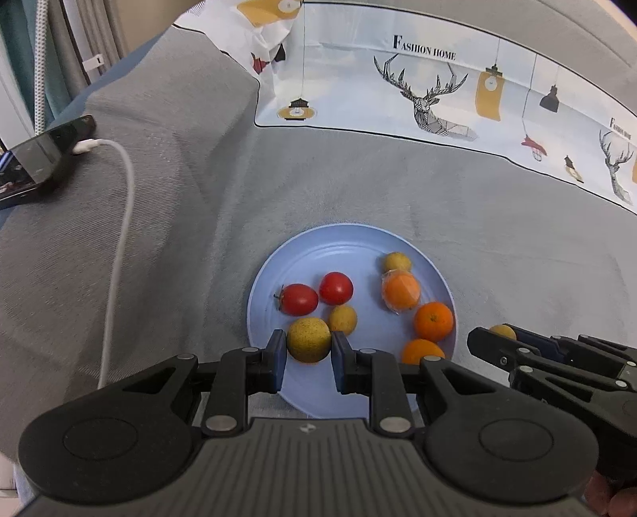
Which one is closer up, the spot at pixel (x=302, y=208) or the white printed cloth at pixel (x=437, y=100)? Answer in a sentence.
It's the spot at pixel (x=302, y=208).
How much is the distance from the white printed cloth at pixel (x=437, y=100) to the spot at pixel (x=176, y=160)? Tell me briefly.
Looks like 50.5 cm.
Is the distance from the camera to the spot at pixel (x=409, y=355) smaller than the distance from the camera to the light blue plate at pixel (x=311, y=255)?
yes
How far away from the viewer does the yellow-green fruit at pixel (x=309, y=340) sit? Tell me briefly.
Depth: 13.7 cm.
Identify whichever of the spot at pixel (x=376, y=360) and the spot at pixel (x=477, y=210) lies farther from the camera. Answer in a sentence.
The farther one is the spot at pixel (x=477, y=210).
